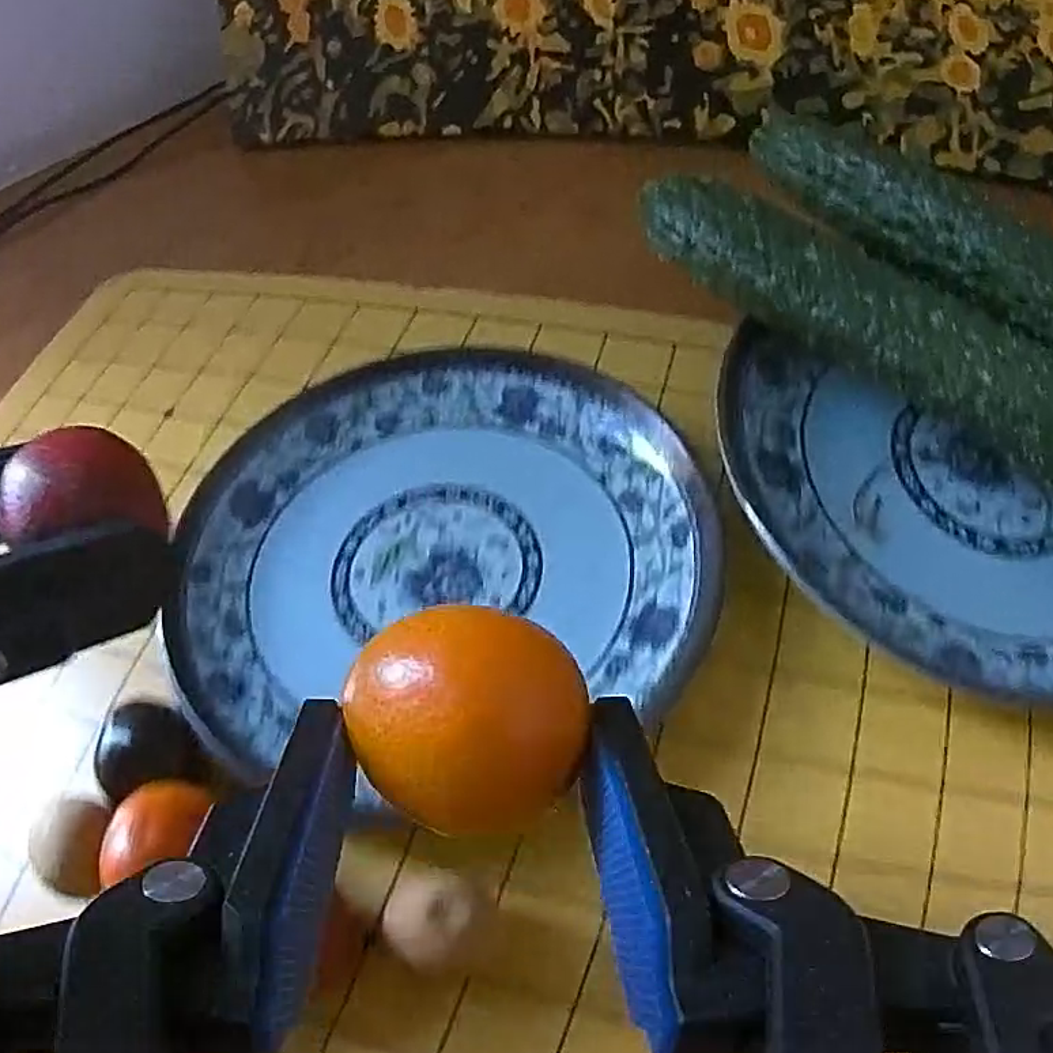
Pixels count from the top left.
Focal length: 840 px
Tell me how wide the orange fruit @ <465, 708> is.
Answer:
3.4 cm.
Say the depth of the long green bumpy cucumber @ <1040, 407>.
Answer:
17.7 cm.
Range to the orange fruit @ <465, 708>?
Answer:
10.5 cm.
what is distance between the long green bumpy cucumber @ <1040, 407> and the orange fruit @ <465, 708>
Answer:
17.1 cm.
